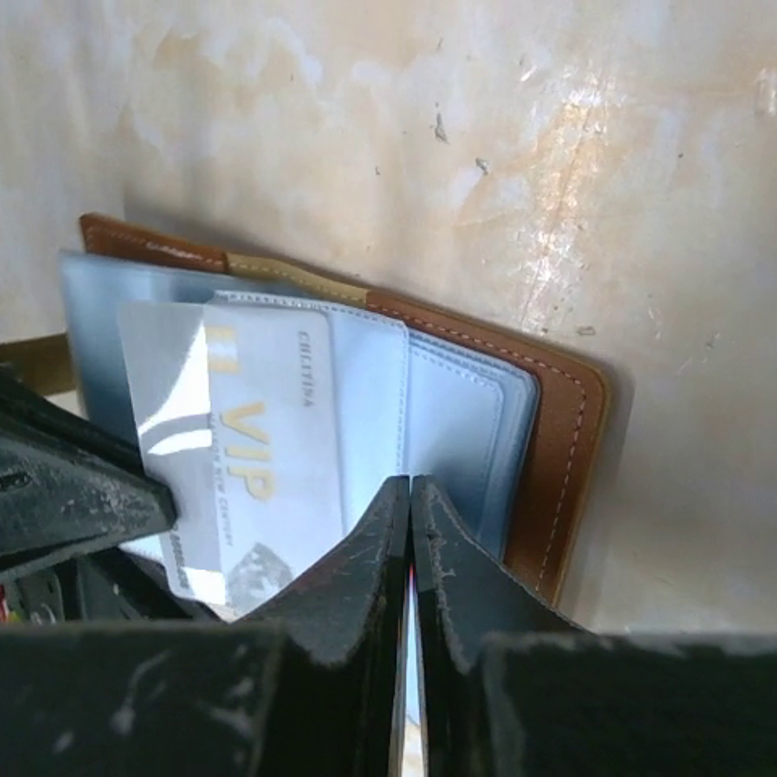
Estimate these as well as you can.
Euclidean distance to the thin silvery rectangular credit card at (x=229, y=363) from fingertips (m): 0.05
